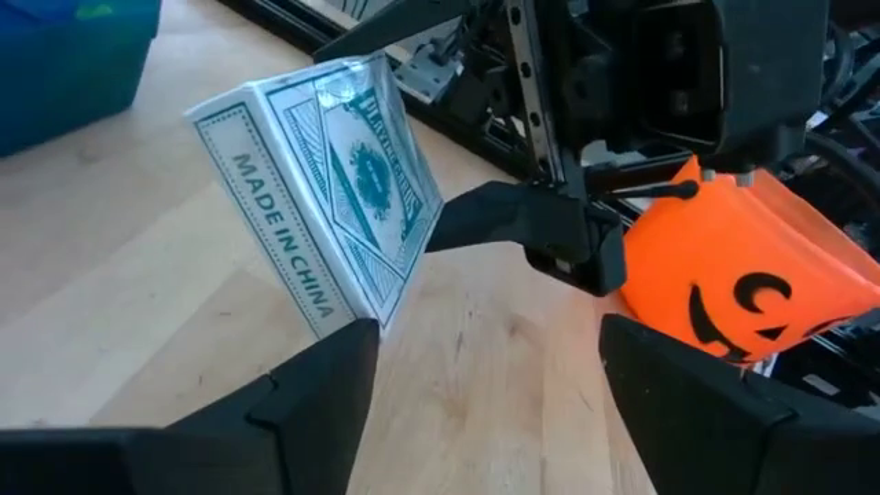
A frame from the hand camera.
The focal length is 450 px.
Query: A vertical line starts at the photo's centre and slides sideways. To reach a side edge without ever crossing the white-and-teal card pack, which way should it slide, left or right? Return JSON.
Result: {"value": "right"}
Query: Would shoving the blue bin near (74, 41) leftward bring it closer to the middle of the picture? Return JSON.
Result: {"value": "no"}
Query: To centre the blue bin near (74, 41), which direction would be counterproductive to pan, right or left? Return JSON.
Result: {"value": "right"}
